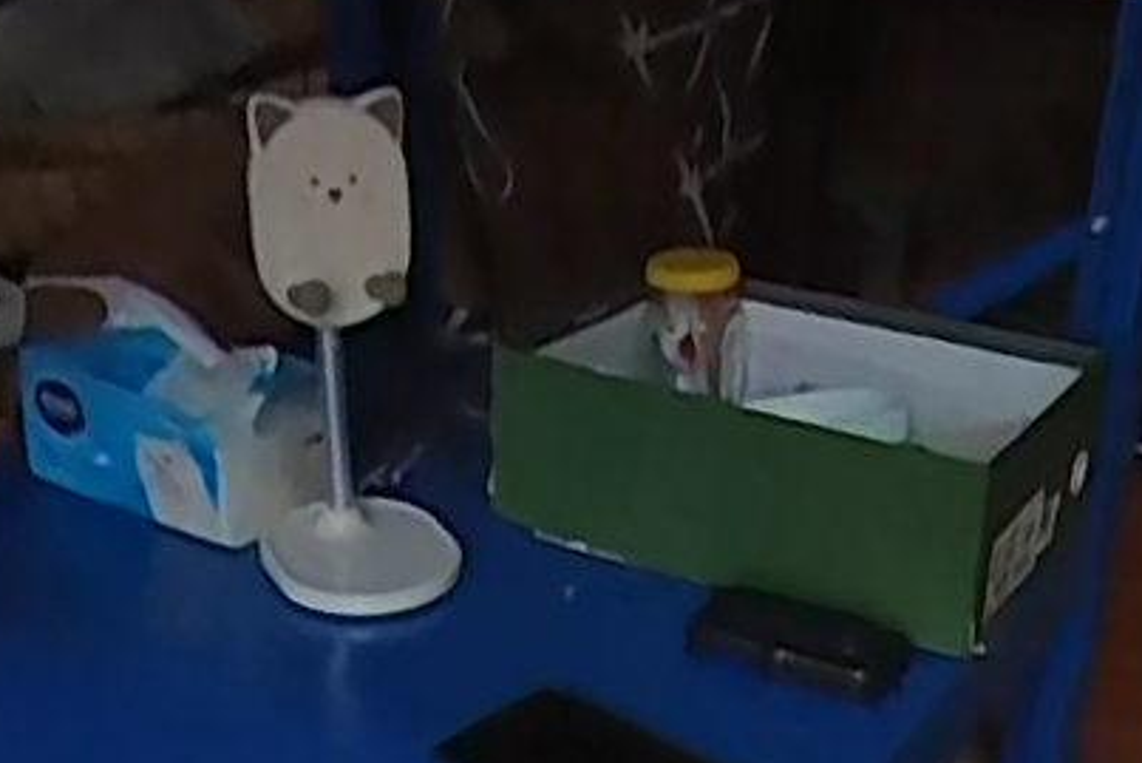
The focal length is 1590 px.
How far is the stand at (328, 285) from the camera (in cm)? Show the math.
Opposite edges: (335, 97), (366, 616)
Actual size ≈ 27.0 cm
Apparent size = √((366 − 335)² + (616 − 97)²) = 520 px
Depth = focal length × actual size / apparent size = 1590 × 27.0 / 520 = 82.6 cm
